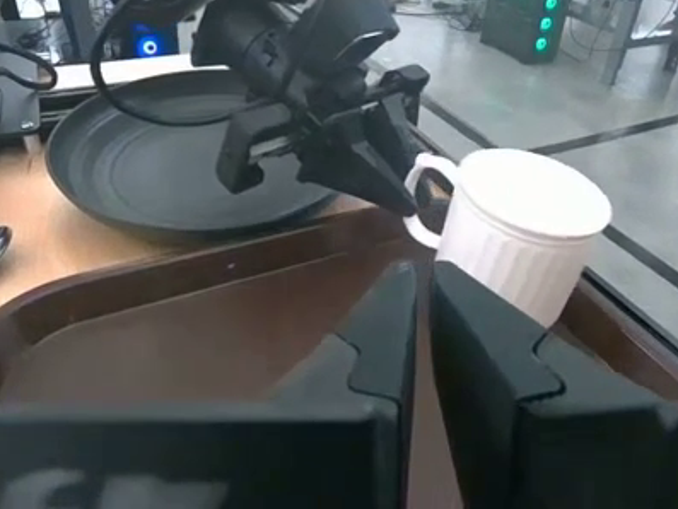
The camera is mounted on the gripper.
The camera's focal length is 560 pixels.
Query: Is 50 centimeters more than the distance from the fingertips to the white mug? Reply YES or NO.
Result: YES.
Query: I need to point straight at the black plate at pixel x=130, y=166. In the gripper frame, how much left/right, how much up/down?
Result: Left 21.7 centimeters, then down 8.2 centimeters.
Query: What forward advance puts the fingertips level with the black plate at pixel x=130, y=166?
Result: 34.8 centimeters.
